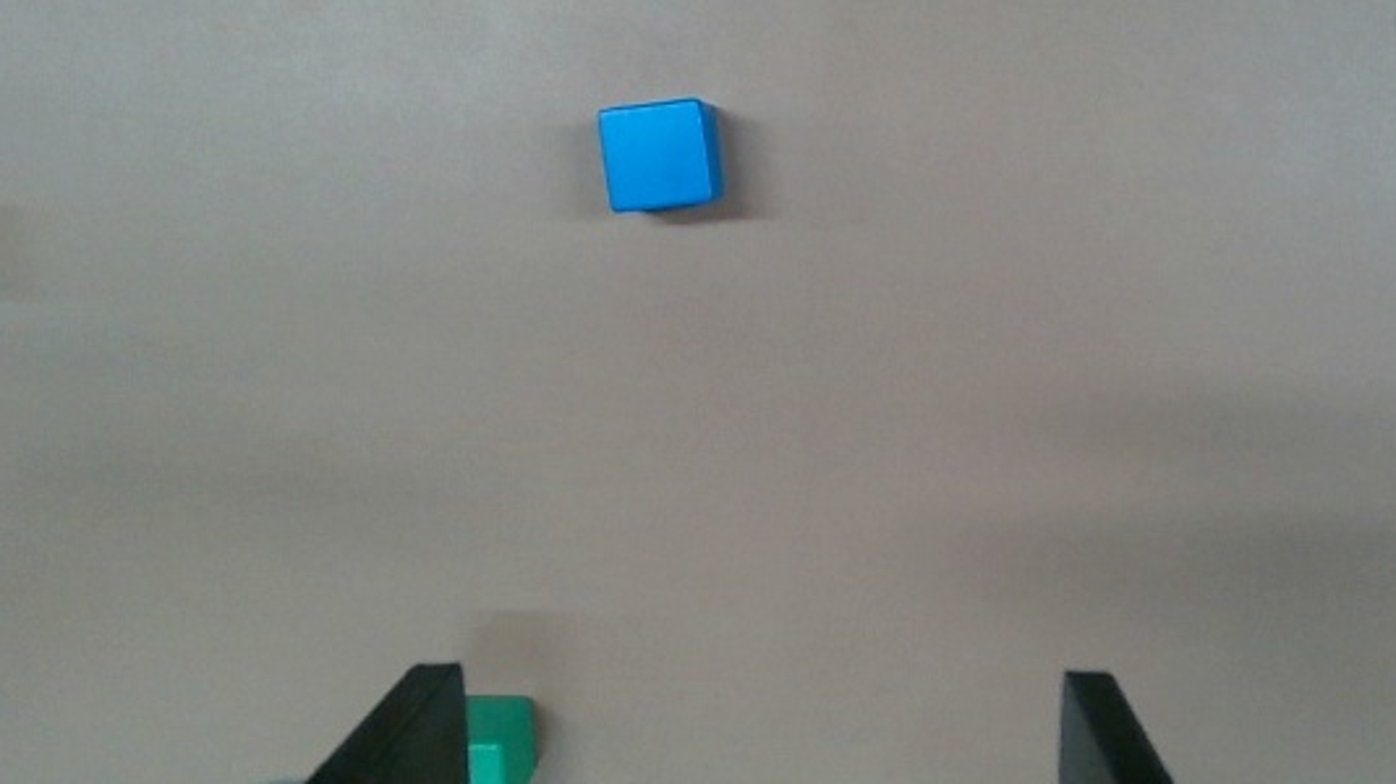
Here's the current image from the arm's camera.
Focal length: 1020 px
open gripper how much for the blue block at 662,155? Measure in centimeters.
5.5
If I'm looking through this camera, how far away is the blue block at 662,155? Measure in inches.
18.9
